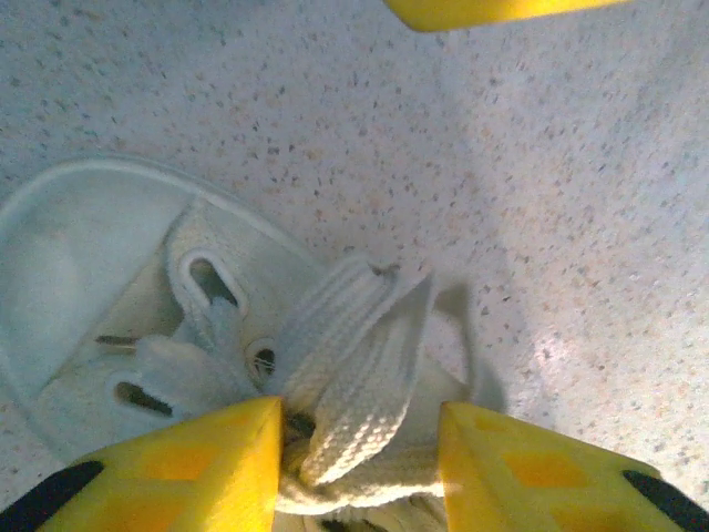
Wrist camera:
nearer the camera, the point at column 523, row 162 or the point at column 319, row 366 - The point at column 319, row 366
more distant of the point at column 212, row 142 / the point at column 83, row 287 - The point at column 212, row 142
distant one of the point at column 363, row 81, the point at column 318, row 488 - The point at column 363, row 81
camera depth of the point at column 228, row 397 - 104 mm
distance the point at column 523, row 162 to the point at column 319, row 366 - 156 mm
